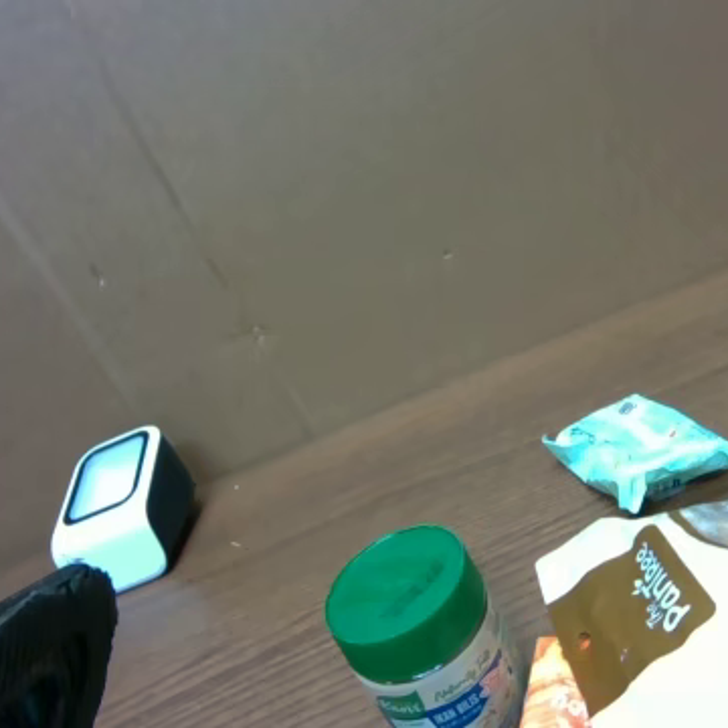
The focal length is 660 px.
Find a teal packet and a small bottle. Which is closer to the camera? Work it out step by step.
Teal packet: at (635, 447), depth: about 38.7 cm
Small bottle: at (415, 625), depth: about 25.1 cm
Depths: 25.1 < 38.7
Closer: small bottle
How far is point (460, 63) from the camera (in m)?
0.54
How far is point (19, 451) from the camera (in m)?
0.65
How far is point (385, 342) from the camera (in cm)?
63.5
